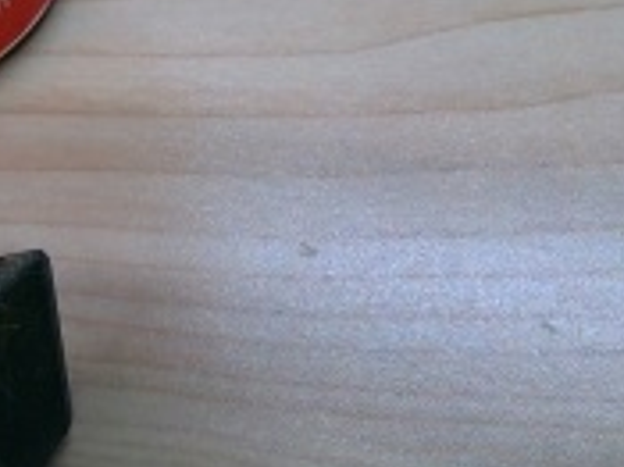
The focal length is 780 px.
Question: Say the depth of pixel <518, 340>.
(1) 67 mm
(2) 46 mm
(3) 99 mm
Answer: 3

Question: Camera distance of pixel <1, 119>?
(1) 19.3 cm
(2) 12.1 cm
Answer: 2

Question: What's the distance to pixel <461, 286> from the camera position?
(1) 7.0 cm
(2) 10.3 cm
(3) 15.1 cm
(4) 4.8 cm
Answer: 2

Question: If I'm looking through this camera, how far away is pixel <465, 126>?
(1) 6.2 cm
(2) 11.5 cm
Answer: 2

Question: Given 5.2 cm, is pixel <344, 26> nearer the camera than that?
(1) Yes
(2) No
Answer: 2

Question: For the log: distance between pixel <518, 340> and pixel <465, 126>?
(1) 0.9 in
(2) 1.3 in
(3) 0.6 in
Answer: 2

